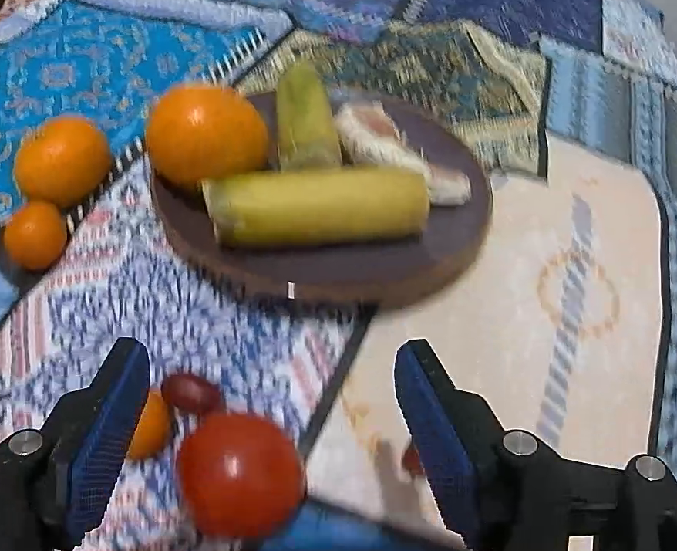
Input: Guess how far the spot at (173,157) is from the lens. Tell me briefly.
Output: 21.8 centimeters.
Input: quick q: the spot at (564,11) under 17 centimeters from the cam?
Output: no
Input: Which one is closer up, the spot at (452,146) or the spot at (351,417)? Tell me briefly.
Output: The nearer one is the spot at (351,417).
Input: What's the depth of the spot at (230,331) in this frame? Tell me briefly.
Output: Its depth is about 22.0 centimeters.
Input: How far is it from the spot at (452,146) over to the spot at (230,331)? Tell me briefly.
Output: It comes to 18.0 centimeters.
